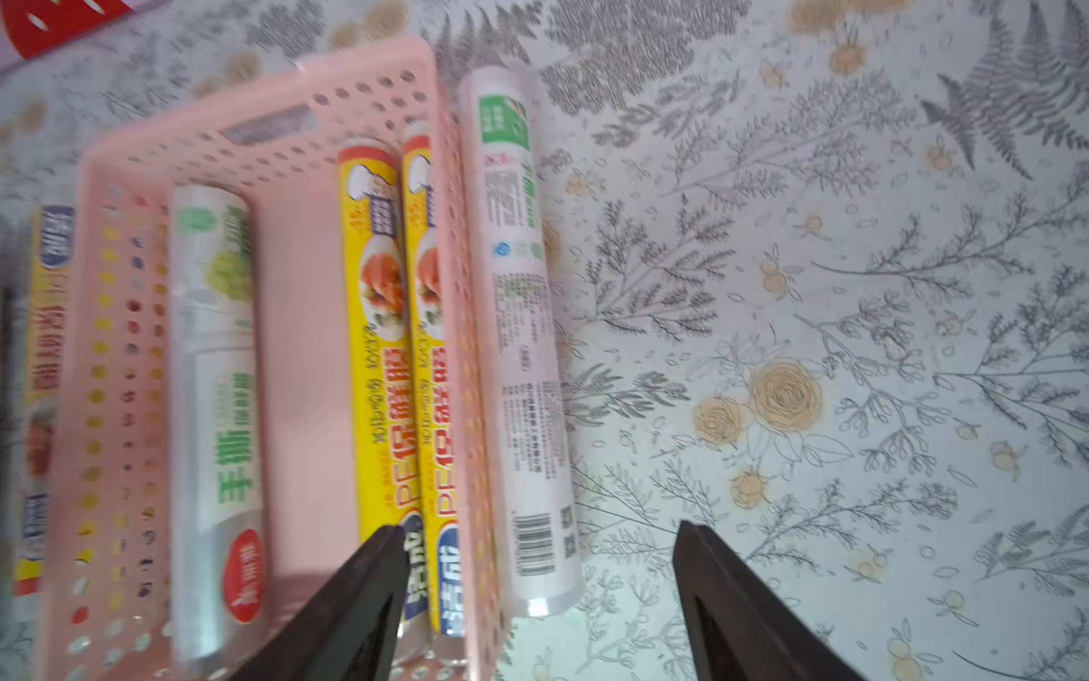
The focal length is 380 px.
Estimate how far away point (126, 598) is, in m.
0.245
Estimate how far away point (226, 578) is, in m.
0.248
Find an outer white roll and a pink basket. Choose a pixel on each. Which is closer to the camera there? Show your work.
Outer white roll: at (519, 367), depth ≈ 21.6 cm
Pink basket: at (353, 95), depth ≈ 24.2 cm
Compare the depths: 21.6 < 24.2
Answer: outer white roll
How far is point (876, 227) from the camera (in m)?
0.234
